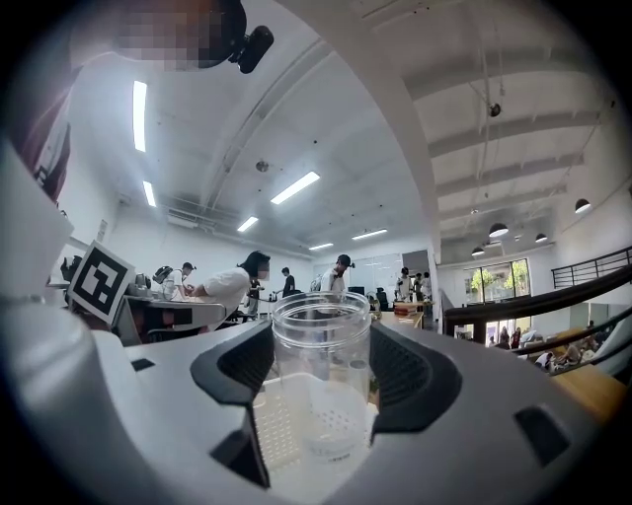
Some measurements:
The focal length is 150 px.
Measure how far pixel column 223, row 168 and pixel column 281, row 194 are from each other. I need it in centimeters. Digits only. 145
What's the distance from my viewpoint to pixel column 274, row 265? I need it in centimeters. Digits only. 594
Compute the depth of pixel column 281, row 194 in camera coordinates. I need it in centimeters. Digits only. 260
depth of pixel column 355, row 166
I need it in centimeters. Digits only. 292
